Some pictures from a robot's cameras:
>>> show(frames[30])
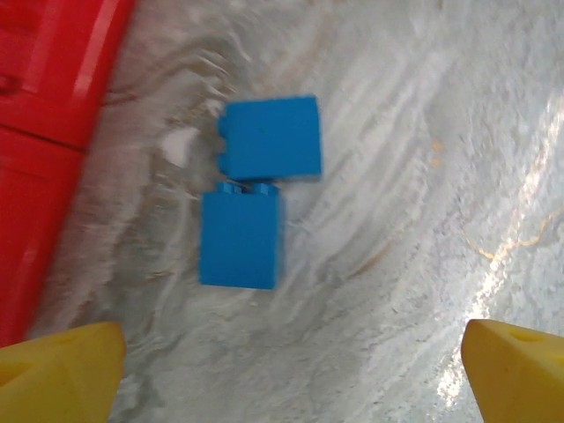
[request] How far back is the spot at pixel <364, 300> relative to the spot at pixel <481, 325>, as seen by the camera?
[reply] 80 millimetres
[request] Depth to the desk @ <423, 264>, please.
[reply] 161 millimetres
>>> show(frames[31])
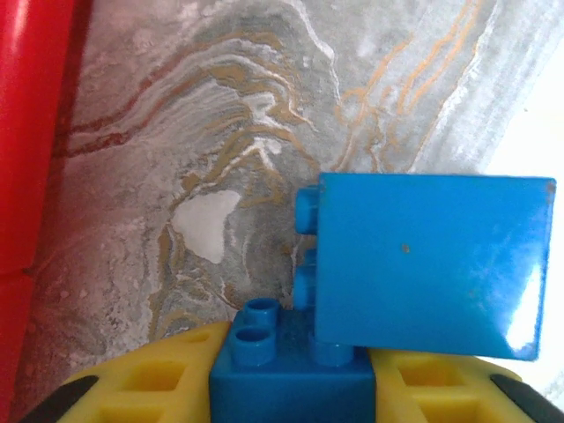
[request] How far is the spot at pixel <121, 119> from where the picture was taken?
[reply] 99 millimetres
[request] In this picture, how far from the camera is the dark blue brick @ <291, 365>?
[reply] 67 millimetres
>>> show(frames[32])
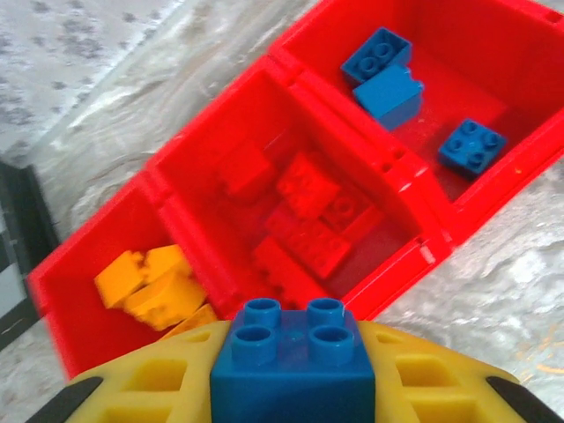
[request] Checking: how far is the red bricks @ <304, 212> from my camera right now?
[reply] 244 millimetres
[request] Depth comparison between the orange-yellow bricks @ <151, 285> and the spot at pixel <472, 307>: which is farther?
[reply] the orange-yellow bricks @ <151, 285>
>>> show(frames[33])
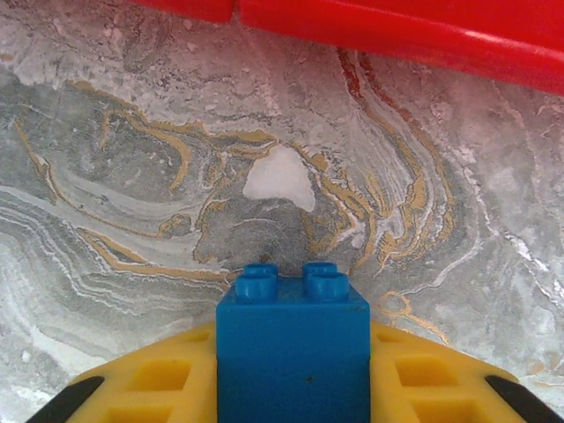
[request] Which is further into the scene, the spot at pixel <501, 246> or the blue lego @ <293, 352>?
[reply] the spot at pixel <501, 246>
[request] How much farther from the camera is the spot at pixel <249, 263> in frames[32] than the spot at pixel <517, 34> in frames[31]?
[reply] 163 millimetres
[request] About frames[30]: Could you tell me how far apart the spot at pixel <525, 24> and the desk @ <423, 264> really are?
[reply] 119 millimetres
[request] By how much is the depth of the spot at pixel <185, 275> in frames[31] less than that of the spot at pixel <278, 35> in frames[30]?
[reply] 70 millimetres
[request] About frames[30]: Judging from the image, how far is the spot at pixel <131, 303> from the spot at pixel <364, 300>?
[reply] 120 millimetres
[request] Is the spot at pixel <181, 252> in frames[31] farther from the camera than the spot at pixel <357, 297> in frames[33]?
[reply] yes
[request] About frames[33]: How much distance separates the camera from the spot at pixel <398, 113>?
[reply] 105 millimetres
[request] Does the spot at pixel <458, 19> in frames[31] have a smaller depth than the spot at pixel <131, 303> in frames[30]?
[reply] yes
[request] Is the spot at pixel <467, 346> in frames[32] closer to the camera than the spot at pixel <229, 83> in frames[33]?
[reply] no
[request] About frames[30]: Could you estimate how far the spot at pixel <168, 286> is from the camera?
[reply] 178 millimetres
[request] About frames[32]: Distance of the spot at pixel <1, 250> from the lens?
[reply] 327 millimetres
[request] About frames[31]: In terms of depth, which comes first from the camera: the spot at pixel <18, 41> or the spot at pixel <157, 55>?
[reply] the spot at pixel <18, 41>
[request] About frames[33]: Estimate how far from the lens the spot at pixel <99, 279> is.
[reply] 100 millimetres
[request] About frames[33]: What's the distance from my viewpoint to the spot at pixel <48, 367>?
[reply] 99 millimetres
